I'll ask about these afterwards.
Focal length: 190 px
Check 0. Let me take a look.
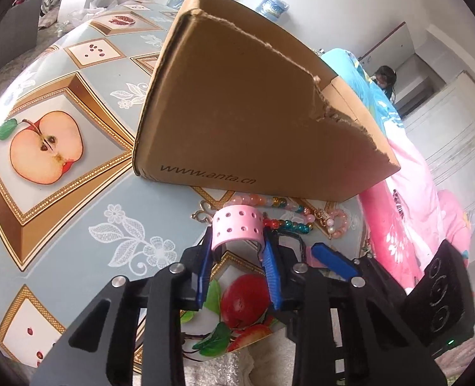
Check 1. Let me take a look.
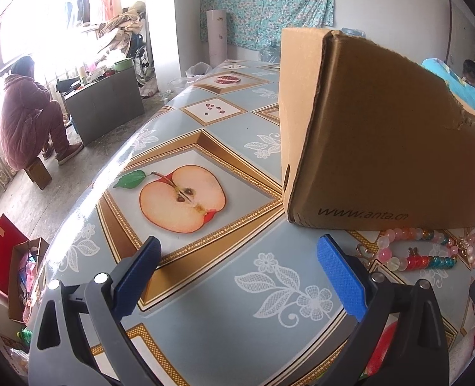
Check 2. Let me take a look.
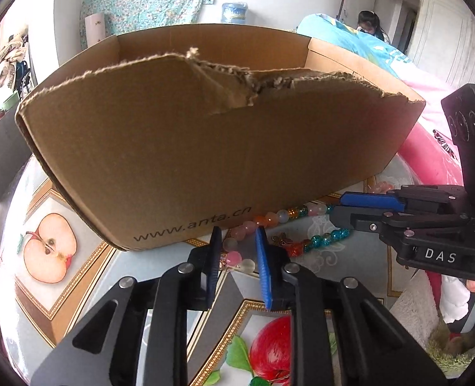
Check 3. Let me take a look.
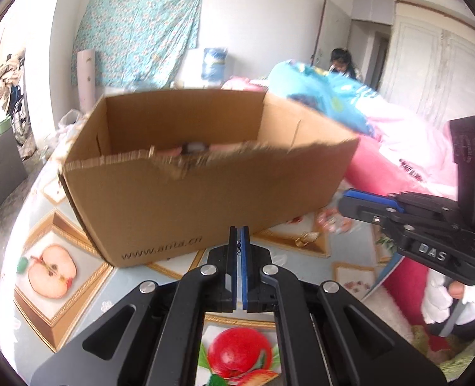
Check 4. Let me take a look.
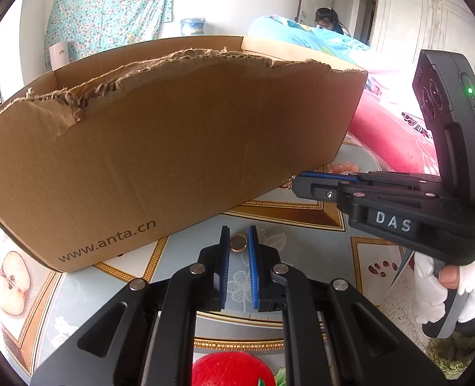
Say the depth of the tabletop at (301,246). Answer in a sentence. It's roughly 5.2 inches from the lens.
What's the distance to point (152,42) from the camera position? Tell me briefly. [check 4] Close to 7.2 inches.
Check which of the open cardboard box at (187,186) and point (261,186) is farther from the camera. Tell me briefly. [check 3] Point (261,186).
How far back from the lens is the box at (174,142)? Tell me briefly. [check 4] About 3.2 inches from the camera.
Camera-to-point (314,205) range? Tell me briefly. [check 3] Close to 9.9 inches.
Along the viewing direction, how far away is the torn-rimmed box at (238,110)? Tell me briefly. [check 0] 3.4 inches or so.
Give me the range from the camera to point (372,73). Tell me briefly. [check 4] 16.3 inches, roughly.
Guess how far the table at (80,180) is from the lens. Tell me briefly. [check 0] Estimated at 3.9 inches.
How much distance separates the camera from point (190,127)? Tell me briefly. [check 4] Around 3.1 inches.
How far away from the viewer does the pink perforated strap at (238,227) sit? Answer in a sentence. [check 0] It's roughly 4.1 inches from the lens.
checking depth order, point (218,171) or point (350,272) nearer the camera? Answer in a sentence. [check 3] It looks like point (218,171) is nearer.
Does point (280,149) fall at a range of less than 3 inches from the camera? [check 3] no
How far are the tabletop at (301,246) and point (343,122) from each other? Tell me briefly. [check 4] Close to 4.9 inches.
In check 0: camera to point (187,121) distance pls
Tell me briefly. 3.4 inches from the camera.
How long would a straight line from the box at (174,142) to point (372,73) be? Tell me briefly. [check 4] About 26.1 inches.
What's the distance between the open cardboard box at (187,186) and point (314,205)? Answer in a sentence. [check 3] It's about 7.4 inches.
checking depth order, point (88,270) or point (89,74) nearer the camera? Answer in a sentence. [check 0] Pretty sure it's point (88,270).
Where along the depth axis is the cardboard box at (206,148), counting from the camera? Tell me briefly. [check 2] 2.8 inches or so.
